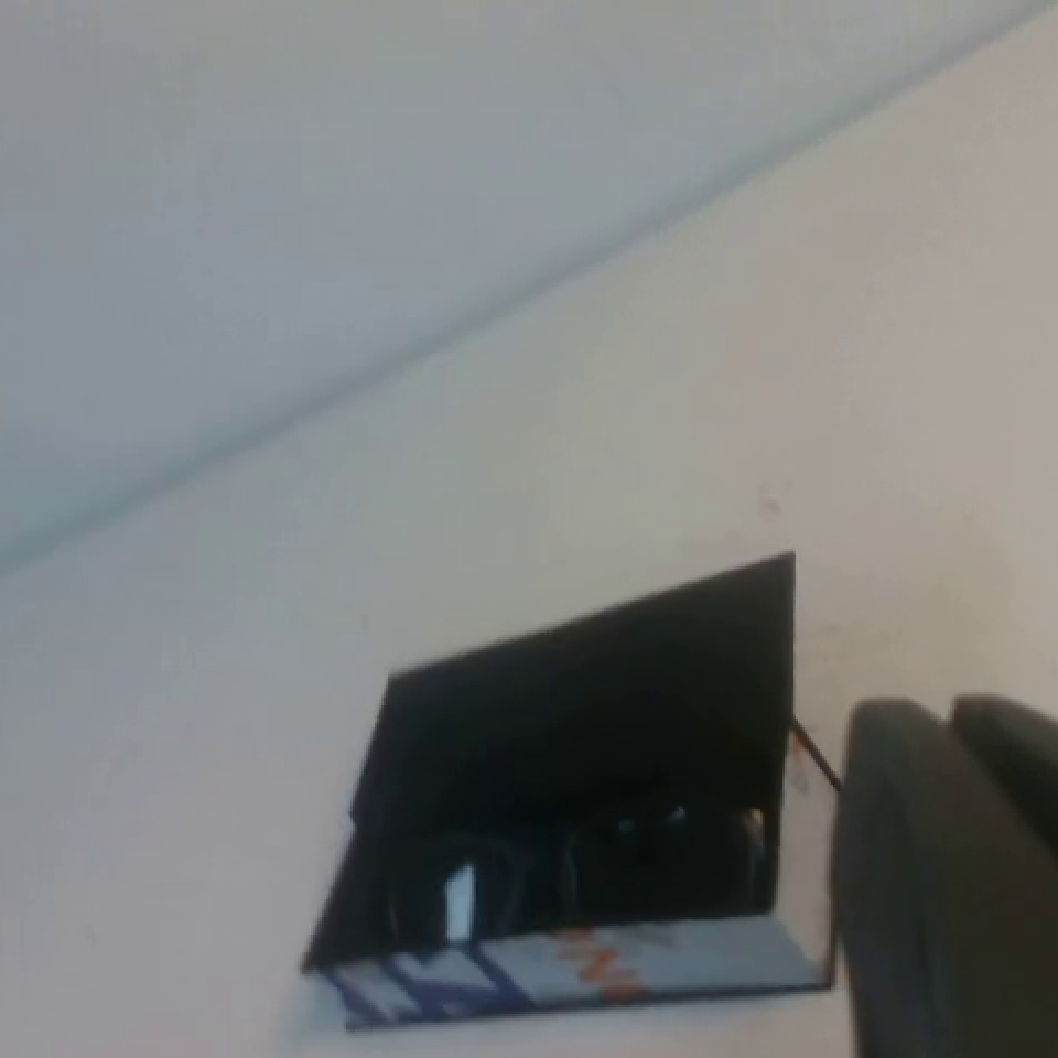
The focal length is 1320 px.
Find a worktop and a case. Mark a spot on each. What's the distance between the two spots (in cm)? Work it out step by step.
Worktop: pixel (137, 730), depth ≈ 69.9 cm
Case: pixel (587, 706), depth ≈ 42.8 cm
Offset across the image ≈ 20.9 cm
Depth offset = 69.9 − 42.8 = 27.1 cm
Straight-line distance = √(offset across the image² + depth offset²) = √(20.9² + 27.1²) = 34.2 cm
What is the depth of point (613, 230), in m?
0.78
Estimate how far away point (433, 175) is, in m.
0.77
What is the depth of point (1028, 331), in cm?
50.3
